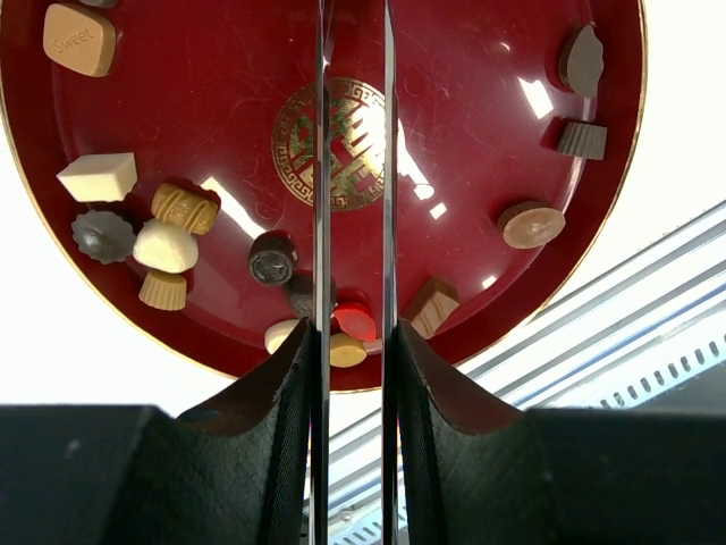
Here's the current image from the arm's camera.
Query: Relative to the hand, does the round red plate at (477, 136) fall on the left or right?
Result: Right.
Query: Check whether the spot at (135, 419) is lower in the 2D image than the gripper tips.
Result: Yes.
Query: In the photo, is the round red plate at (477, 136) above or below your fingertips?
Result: Above.
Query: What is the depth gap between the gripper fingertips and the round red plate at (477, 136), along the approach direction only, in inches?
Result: About 5 in.
